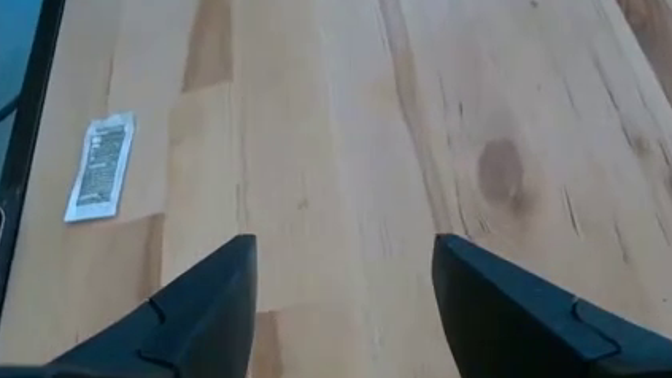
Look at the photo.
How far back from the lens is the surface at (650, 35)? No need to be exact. 21cm.
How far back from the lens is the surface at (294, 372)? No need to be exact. 20cm.
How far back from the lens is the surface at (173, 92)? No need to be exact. 28cm.
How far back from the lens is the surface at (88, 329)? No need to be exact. 23cm.
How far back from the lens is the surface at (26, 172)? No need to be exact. 28cm.
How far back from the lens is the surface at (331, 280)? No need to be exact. 21cm.
